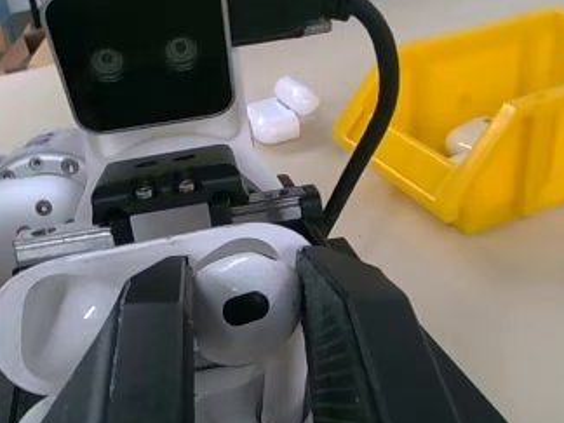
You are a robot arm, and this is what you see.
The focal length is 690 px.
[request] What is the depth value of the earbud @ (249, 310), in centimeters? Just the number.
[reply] 9.8
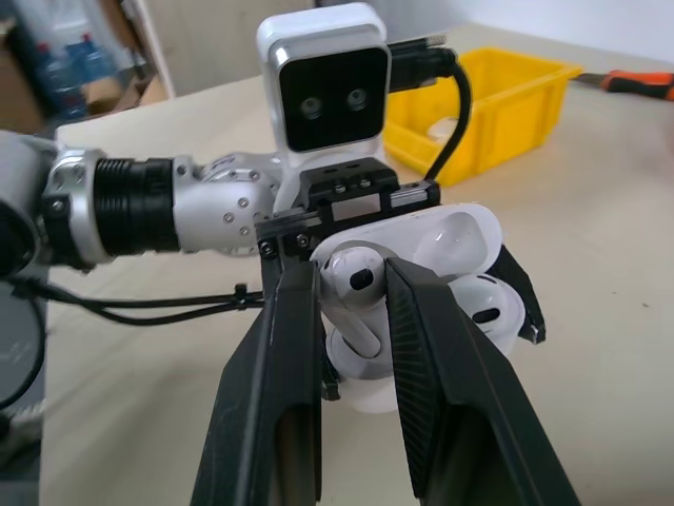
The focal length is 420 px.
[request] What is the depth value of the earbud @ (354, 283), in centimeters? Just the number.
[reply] 9.9
